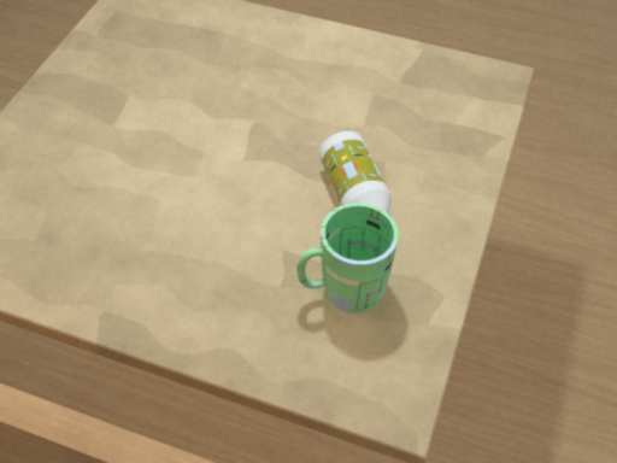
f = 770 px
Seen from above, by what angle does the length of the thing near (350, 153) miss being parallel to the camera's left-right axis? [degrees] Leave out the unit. 72
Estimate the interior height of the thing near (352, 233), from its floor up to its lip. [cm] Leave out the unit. 11.2
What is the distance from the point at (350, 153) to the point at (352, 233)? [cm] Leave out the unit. 12.9
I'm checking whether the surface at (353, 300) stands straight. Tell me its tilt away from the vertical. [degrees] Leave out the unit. 6
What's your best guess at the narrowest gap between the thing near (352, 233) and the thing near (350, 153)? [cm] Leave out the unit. 1.8
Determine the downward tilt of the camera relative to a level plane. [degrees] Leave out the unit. 53
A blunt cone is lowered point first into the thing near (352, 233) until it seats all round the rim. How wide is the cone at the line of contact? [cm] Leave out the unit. 7.8
